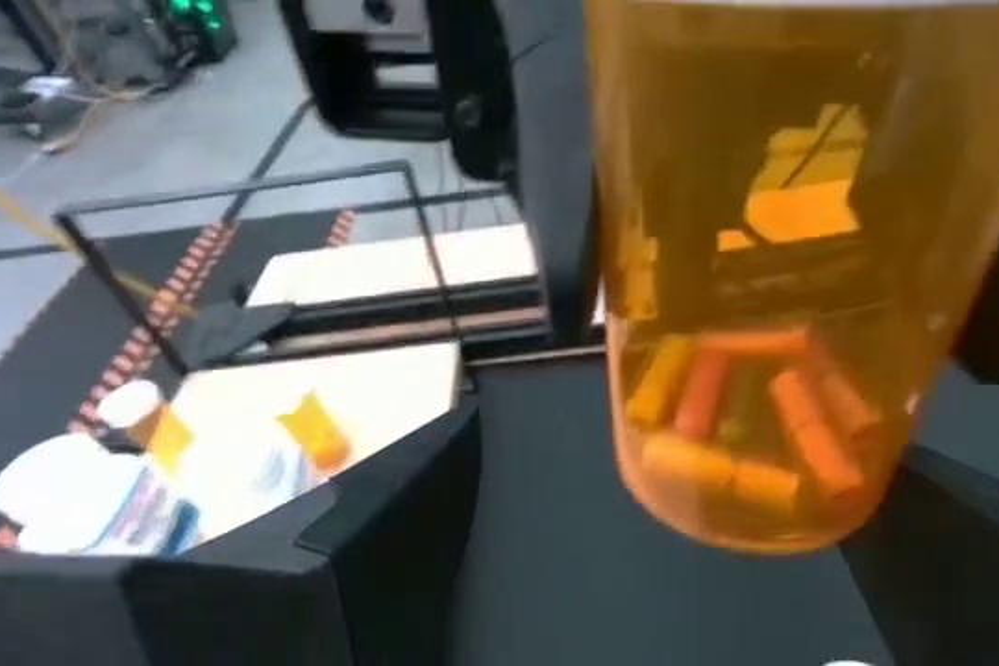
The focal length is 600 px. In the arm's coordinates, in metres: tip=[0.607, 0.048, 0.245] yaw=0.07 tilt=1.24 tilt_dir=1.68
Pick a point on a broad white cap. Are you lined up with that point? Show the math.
Broad white cap: pixel (132, 400)
Spot straight below the gripper: (643, 443)
Offset right in the image ≈ -0.272 m
Offset up in the image ≈ 0.153 m
Image right, in the arm's axes = (cos(yaw), sin(yaw)) = (cos(0.07), sin(0.07)) = (0.998, 0.070)
Image up, in the arm's axes = (-sin(yaw), cos(yaw)) = (-0.070, 0.998)
Move = offset right × image right + offset up × image up = -0.272 × (0.998, 0.070) + 0.153 × (-0.070, 0.998) = (-0.282, 0.134) m
New position = tip + move = (0.607, 0.048) + (-0.282, 0.134) = (0.325, 0.182) m
Distance to move = √((-0.282)² + 0.134²) = 0.312 m
Lined up (within 0.02 m)? 0.312 ≥ 0.02, so no
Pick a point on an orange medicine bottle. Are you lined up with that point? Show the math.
Orange medicine bottle: pixel (824, 128)
Spot straight below the gripper: (643, 443)
Offset right in the image ≈ 0.016 m
Offset up in the image ≈ -0.027 m (measured parallel to the ground, though from here the point appears above the landing spot)
Image right, in the arm's axes = (cos(yaw), sin(yaw)) = (cos(0.07), sin(0.07)) = (0.998, 0.070)
Image up, in the arm's axes = (-sin(yaw), cos(yaw)) = (-0.070, 0.998)
Move = offset right × image right + offset up × image up = 0.016 × (0.998, 0.070) + (-0.027) × (-0.070, 0.998) = (0.018, -0.026) m
New position = tip + move = (0.607, 0.048) + (0.018, -0.026) = (0.625, 0.022) m
Distance to move = √(0.018² + (-0.026)²) = 0.032 m
Lined up (within 0.02 m)? 0.032 ≥ 0.02, so no
